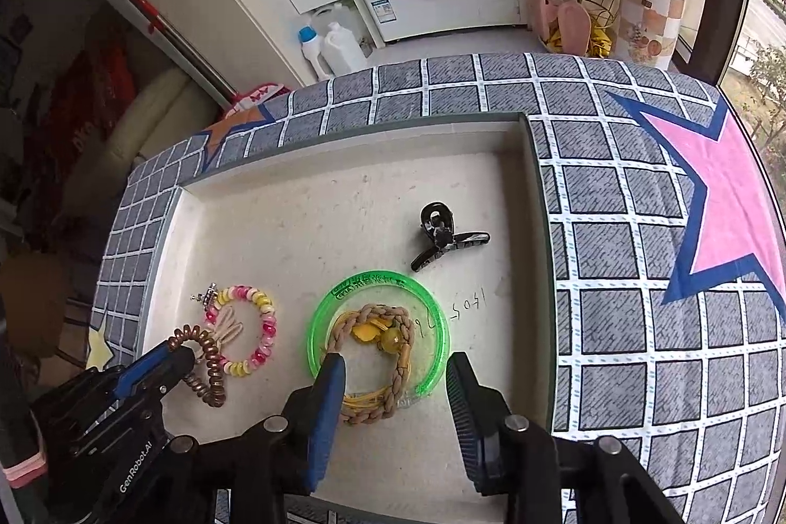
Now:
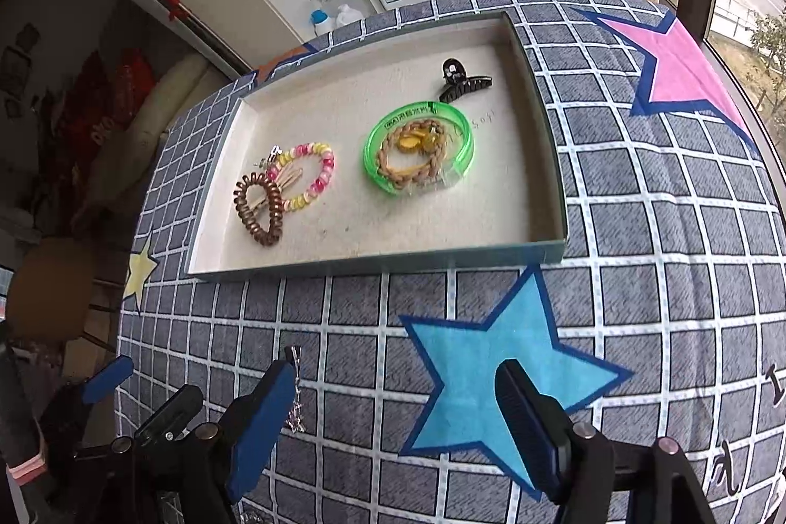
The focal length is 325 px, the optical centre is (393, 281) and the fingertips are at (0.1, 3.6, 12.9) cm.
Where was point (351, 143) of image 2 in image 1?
[296, 304]
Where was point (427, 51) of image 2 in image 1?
[405, 154]
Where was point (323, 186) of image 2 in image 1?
[264, 359]
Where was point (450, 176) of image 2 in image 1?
[413, 400]
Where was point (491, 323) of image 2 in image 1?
out of view
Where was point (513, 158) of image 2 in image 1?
[499, 373]
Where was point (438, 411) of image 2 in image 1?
out of view
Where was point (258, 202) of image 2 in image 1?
[195, 357]
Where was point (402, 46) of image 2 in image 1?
[373, 147]
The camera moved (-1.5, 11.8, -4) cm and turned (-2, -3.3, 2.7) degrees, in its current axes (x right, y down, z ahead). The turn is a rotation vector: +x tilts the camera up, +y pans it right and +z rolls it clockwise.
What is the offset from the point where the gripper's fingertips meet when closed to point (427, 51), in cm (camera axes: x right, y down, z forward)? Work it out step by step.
Same point in image 1: (405, 154)
Lens distortion: too large to triangulate
Estimated depth ≈ 23.8 cm
Right of the camera ≈ 3.0 cm
Down from the camera ≈ -20.7 cm
Offset = (right, down, depth) - fingertips = (3.0, -20.7, 23.8) - (0.1, 3.6, 12.9) = (2.9, -24.3, 10.9) cm
Would closing now pinch that exact spot? no
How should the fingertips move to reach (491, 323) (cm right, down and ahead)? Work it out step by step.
Same point in image 1: out of view, so can't triangulate
Estimated depth ≈ 17.5 cm
Right of the camera ≈ 5.5 cm
Down from the camera ≈ 2.4 cm
Offset = (right, down, depth) - fingertips = (5.5, 2.4, 17.5) - (0.1, 3.6, 12.9) = (5.4, -1.2, 4.6) cm
Would closing now pinch that exact spot? no
